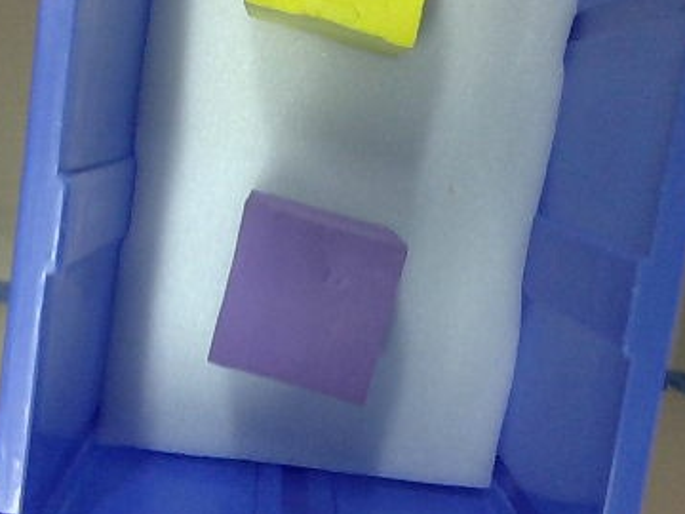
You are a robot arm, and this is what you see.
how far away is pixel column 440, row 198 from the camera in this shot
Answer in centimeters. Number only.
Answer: 37
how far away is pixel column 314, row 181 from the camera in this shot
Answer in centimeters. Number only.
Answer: 37
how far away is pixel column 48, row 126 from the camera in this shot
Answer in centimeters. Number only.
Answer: 26
